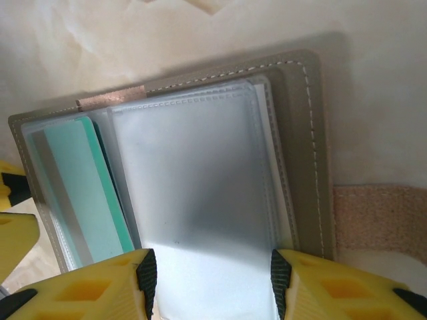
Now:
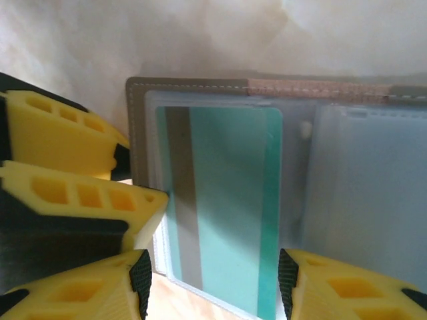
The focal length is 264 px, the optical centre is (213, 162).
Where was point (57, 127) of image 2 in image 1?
out of view
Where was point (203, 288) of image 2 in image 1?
hidden
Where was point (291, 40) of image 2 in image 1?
[87, 62]
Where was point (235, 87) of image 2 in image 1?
[70, 105]
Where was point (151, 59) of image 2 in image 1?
[20, 96]
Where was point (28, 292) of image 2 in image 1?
on the gripper
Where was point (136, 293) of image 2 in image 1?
on the gripper
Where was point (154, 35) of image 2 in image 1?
[15, 76]
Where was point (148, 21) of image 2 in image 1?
[9, 67]
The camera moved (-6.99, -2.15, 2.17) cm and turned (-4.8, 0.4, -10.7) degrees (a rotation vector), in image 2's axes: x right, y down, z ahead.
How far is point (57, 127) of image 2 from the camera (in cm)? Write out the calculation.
In image 1: out of view, so can't triangulate
Depth ≈ 10.9 cm
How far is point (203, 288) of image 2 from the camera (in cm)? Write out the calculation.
In image 1: hidden, so can't triangulate
Depth ≈ 12.3 cm
